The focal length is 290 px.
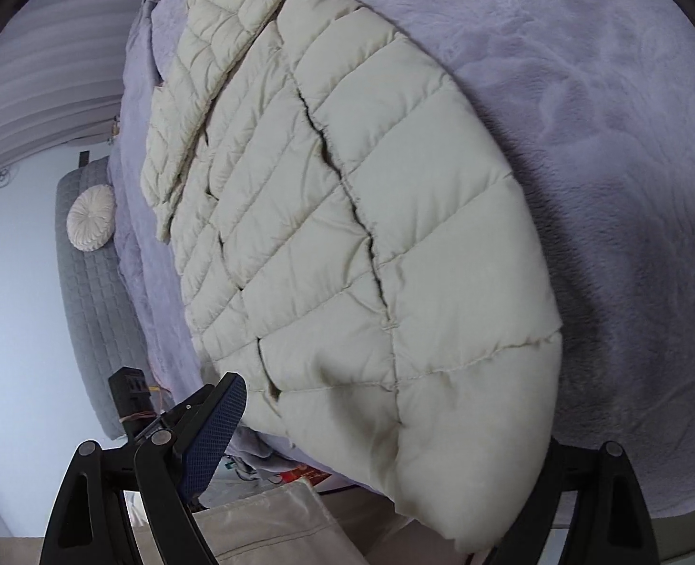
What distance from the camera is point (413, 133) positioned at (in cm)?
8.9

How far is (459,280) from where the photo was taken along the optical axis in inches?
3.24

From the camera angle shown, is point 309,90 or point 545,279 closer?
point 545,279

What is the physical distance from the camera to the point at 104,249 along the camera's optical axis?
113.2cm

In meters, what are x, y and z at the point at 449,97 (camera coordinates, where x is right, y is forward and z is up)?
(0.035, 0.082, 0.064)

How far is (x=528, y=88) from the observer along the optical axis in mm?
68

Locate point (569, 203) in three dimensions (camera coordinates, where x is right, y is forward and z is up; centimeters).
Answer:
(7.3, 7.2, 2.7)

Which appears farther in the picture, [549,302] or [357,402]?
[357,402]

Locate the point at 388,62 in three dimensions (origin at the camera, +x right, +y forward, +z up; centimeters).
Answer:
(1.6, 9.0, 8.8)

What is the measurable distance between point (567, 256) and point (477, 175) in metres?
0.04

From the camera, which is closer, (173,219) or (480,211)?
(480,211)

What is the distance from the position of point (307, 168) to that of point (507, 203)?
0.09m

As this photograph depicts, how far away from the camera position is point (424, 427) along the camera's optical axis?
9.0 centimetres

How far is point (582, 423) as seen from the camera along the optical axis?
7.9cm

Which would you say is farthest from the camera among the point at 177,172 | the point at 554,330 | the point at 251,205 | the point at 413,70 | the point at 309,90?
the point at 177,172

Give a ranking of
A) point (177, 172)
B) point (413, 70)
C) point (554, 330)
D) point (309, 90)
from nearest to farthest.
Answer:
1. point (554, 330)
2. point (413, 70)
3. point (309, 90)
4. point (177, 172)

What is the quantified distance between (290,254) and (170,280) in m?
0.45

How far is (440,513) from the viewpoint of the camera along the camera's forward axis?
0.223 ft

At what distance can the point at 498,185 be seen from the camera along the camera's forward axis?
0.232ft

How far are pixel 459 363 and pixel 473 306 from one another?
1.9cm

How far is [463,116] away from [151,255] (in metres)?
0.73

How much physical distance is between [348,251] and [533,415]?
91 mm

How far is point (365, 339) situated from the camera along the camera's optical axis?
0.12 metres
